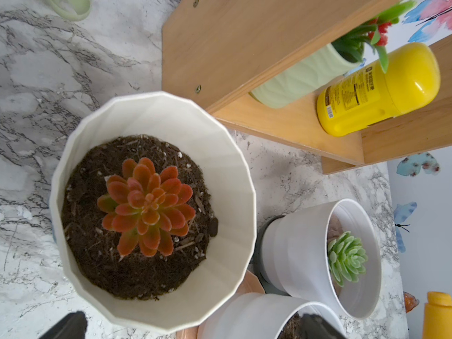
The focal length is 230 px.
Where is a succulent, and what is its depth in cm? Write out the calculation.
Location: (149, 212)
Opposite edges: (100, 209), (188, 205)
Size in pixels = √((188 - 100)² + (209 - 205)²) = 88 px
True size ≈ 6.3 cm
Depth = focal length × true size / size in pixels = 230 × 6.3 / 88 = 16.5 cm
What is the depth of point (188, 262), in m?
0.197
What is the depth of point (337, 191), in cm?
50.8
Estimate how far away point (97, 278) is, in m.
0.158
